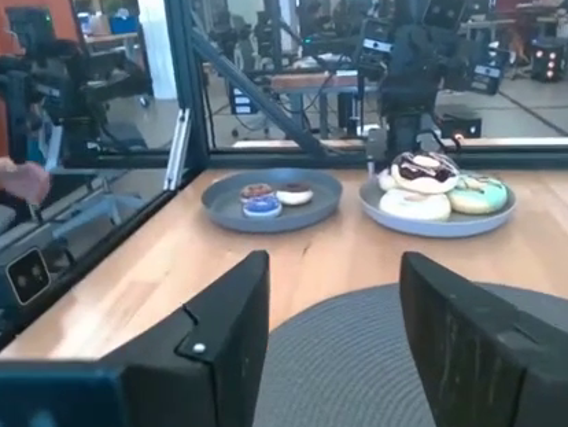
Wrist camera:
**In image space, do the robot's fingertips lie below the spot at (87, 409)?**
no

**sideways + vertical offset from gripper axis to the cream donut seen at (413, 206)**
right by 5.1 in; down by 4.7 in

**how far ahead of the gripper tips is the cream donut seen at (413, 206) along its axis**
15.0 in

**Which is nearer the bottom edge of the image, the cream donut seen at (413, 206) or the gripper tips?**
the gripper tips

